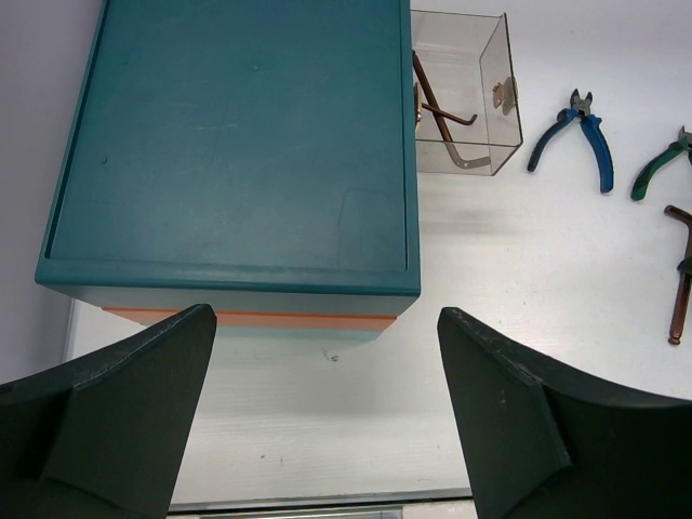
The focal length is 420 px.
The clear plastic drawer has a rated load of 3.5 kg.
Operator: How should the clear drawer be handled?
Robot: Pull or push it gently and straight, because clear plastic can crack if it is forced.
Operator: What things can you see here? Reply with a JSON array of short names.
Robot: ["teal-topped box or cabinet", "clear plastic drawer", "bent metal pieces", "blue-handled pliers", "green-handled tool", "brown metal tool", "white surface", "black gripper fingers"]
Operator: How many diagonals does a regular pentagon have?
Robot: A regular pentagon has five diagonals.
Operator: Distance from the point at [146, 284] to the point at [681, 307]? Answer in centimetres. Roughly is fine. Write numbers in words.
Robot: fifty-seven centimetres
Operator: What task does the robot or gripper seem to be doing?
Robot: It seems to be putting tools into a drawer or taking them out, though the photo alone doesn't make it certain.
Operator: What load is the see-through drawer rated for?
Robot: 3.5 kg
